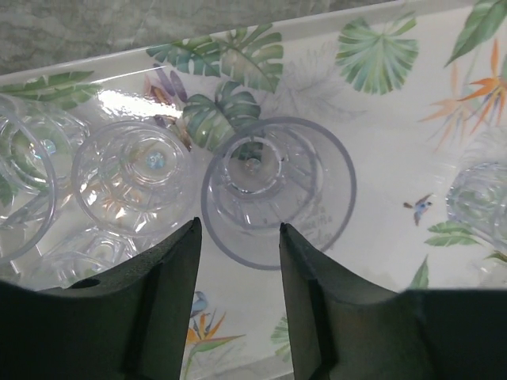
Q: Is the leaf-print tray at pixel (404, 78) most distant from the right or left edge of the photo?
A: left
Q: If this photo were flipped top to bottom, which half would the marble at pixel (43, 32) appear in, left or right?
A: left
